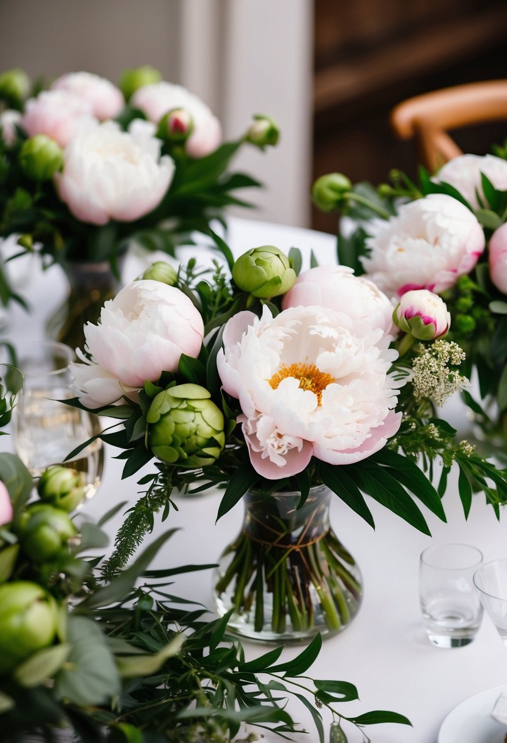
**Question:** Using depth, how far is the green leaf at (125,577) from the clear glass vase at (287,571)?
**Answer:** Roughly 0.231 m.

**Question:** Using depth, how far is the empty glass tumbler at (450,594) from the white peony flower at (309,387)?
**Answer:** Roughly 0.241 m.

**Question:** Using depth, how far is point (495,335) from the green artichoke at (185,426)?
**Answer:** Roughly 0.380 m.

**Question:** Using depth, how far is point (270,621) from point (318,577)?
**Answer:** Roughly 0.052 m.

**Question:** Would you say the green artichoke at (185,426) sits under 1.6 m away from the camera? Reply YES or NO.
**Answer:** YES.

